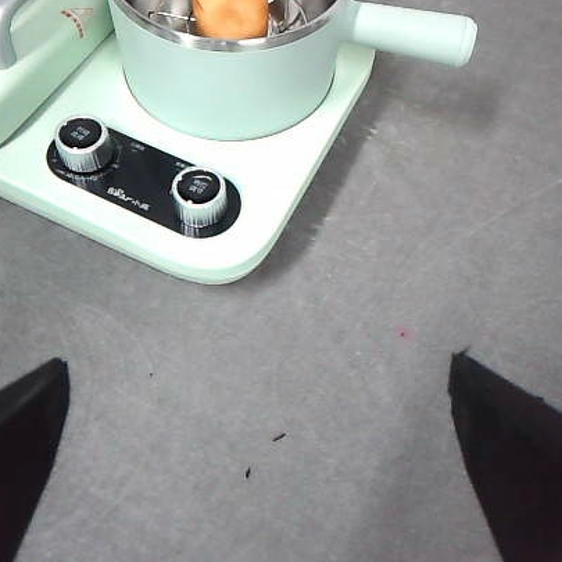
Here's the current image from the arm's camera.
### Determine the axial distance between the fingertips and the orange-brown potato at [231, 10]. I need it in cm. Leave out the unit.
30.8

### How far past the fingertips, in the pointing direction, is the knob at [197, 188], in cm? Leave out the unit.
25.8

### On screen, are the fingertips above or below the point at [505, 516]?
above

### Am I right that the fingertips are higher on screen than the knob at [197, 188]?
no

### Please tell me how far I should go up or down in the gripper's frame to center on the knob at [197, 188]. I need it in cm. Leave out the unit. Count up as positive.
-4.3

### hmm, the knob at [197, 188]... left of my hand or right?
left

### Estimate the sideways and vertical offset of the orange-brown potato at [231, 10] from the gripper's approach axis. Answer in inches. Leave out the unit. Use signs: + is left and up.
[0.7, 2.2]

